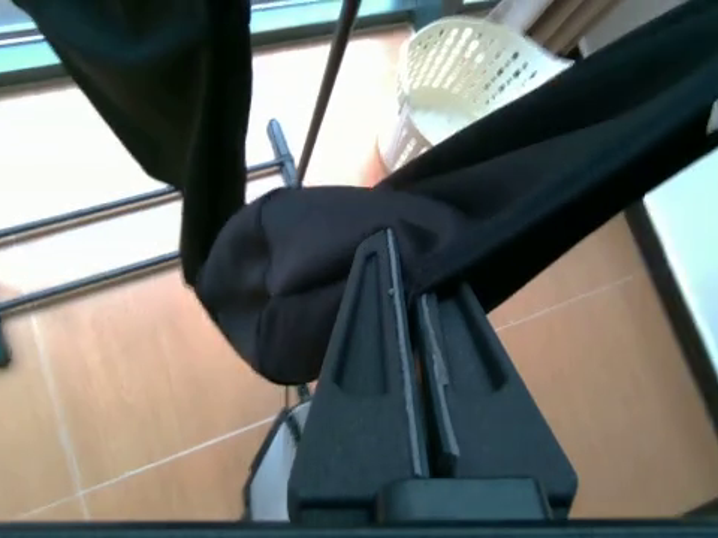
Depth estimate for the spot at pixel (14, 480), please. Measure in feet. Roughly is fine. Maybe 4 ft.
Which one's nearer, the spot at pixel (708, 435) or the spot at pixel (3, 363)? The spot at pixel (3, 363) is closest.
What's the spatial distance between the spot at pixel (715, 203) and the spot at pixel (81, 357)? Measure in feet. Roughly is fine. Looks like 6 ft.
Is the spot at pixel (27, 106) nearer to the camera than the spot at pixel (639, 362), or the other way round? That's the spot at pixel (27, 106).
